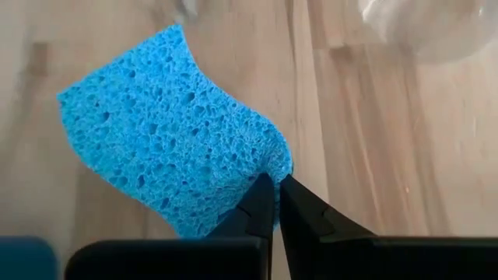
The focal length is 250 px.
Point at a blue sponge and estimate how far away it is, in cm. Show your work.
Pixel: (177, 144)
Opposite edges: (118, 188), (222, 90)
Size in pixels = √((222 - 118)² + (188 - 90)²) = 143 px
Real size ≈ 6.1 cm
Distance from the camera = focal length × real size / size in pixels = 250 × 6.1 / 143 = 10.7 cm
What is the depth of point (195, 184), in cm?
10.5
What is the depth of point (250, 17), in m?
0.154
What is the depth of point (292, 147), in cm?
13.1
